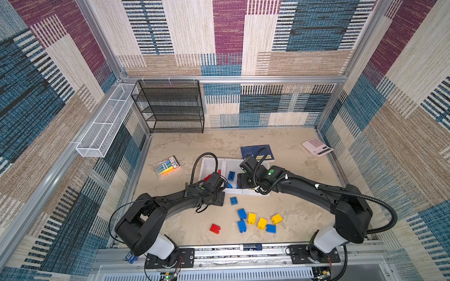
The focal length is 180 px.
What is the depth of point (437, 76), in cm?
55.1
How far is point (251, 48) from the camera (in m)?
0.853
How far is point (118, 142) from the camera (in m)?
0.928
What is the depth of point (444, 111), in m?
0.537
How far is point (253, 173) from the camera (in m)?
0.658
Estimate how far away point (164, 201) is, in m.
0.504
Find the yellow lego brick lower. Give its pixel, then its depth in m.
(262, 223), 0.815 m
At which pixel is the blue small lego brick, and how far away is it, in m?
(234, 200), 0.893 m
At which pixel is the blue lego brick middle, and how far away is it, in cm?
(241, 212), 84.9 cm
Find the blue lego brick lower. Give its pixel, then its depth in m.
(242, 227), 0.804 m
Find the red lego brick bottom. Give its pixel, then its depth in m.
(214, 227), 0.819 m
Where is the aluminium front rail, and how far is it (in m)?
(205, 257), 0.765 m
